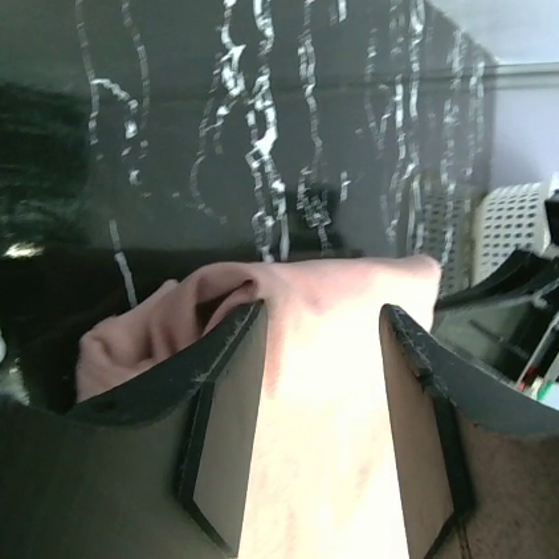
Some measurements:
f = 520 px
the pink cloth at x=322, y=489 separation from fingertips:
11 centimetres
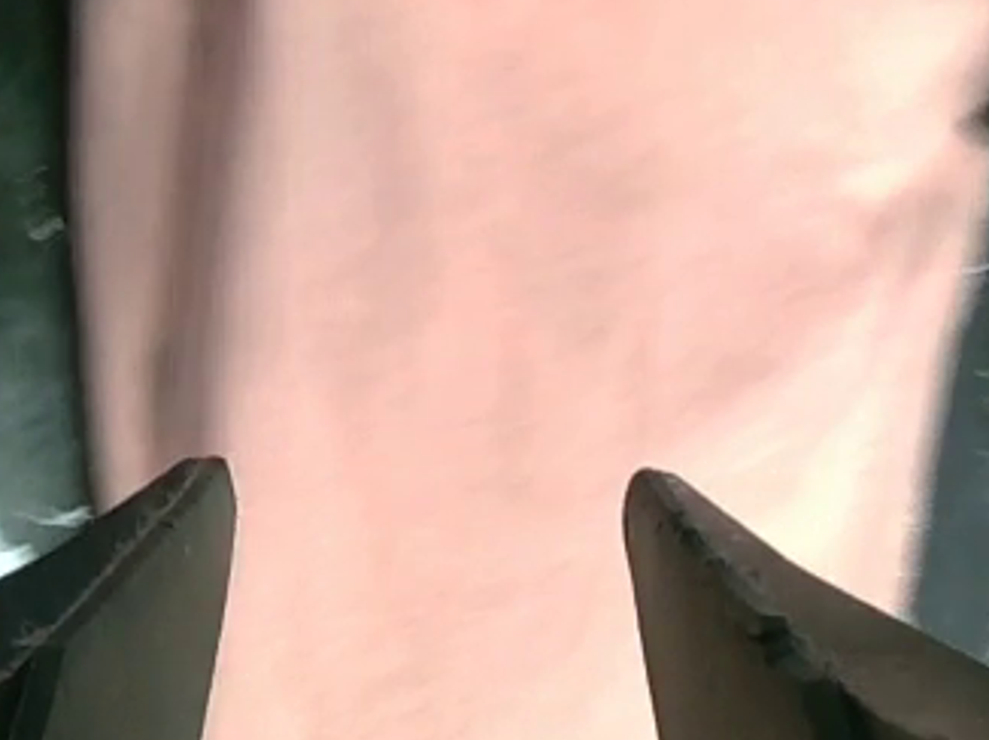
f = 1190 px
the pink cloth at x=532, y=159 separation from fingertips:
9 centimetres
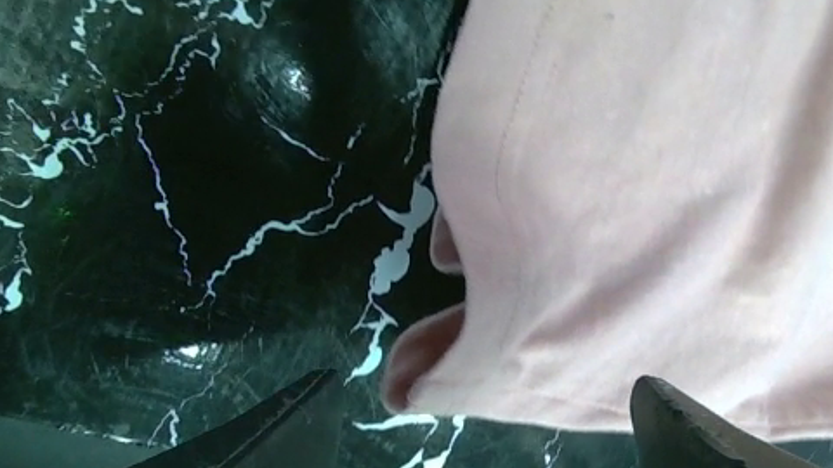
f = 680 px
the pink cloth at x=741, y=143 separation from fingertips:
11 centimetres
